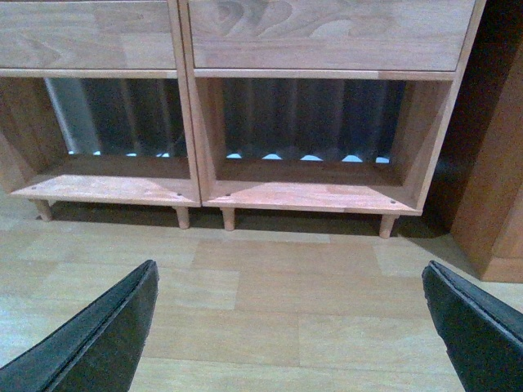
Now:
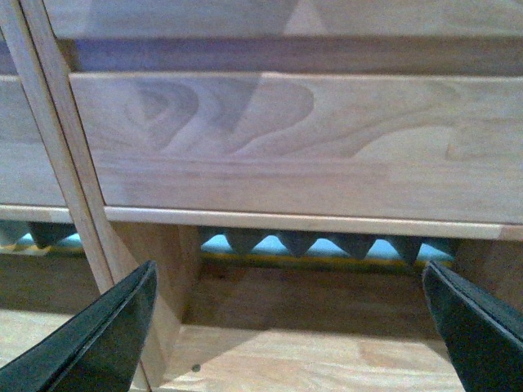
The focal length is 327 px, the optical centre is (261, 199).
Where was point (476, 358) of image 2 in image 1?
on the gripper
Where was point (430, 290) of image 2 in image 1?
on the gripper
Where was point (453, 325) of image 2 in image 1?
on the gripper
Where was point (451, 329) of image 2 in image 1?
on the gripper
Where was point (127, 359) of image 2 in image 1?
on the gripper
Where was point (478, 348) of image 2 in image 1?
on the gripper
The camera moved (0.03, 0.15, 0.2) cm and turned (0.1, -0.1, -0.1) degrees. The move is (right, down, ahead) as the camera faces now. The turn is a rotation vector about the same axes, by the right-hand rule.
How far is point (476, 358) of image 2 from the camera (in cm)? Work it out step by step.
In image 1: it moves with the camera, so can't triangulate
Depth by eye ≈ 8.0 cm
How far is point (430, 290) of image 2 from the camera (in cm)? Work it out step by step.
In image 1: it moves with the camera, so can't triangulate
Depth by eye ≈ 9.8 cm
